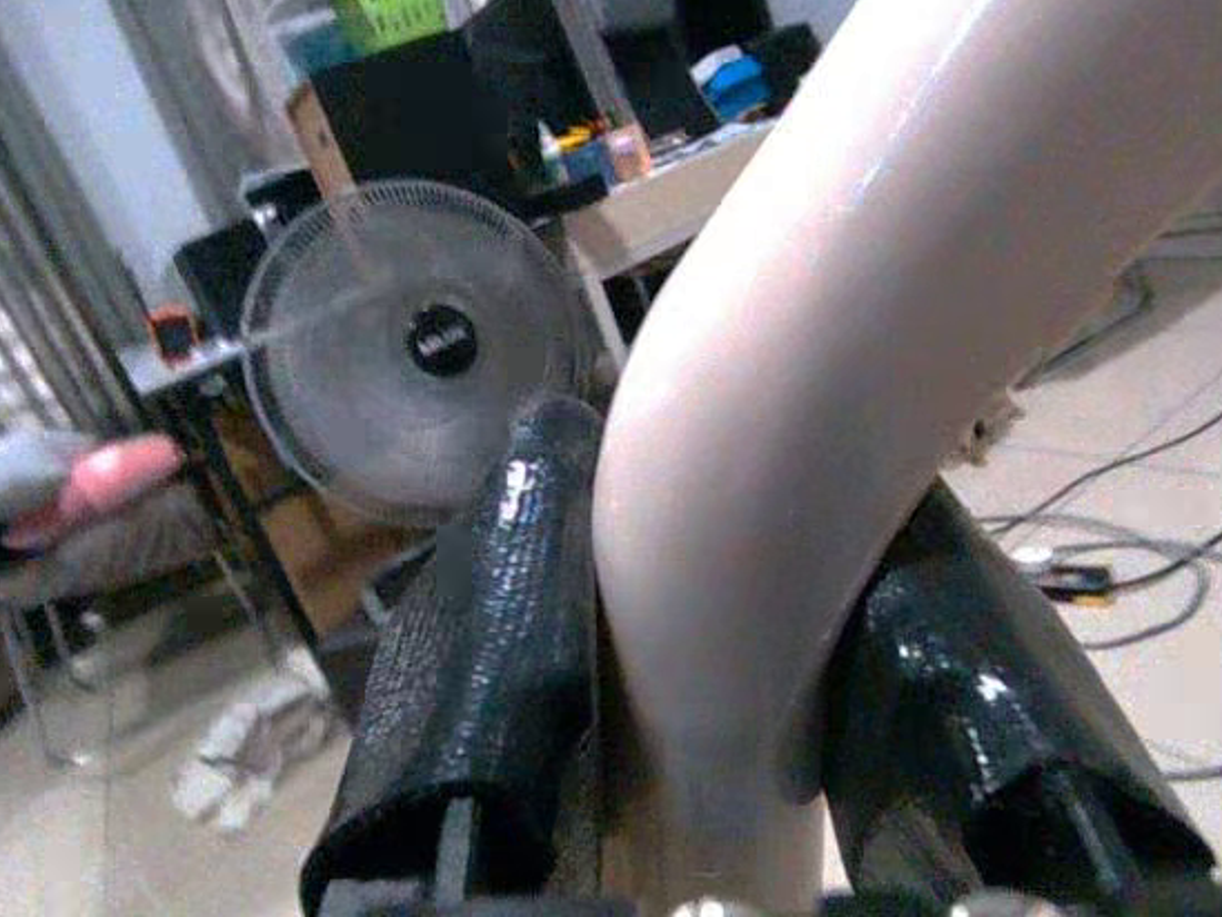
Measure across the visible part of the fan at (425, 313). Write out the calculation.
Physical size ~ 40.2 cm
Endpoints: (285, 459), (515, 221)
Apparent size = sqrt((515 - 285)**2 + (459 - 221)**2) = 331 px
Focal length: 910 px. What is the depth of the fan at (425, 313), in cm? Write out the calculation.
Depth = focal length * physical size / apparent size = 910 * 40.2 / 331 = 110.5 cm
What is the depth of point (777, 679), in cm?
6.3
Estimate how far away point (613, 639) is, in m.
0.07
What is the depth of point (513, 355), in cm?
111.4
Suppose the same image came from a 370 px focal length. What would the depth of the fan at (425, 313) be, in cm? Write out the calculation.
Depth = focal length * physical size / apparent size = 370 * 40.2 / 331 = 44.9 cm
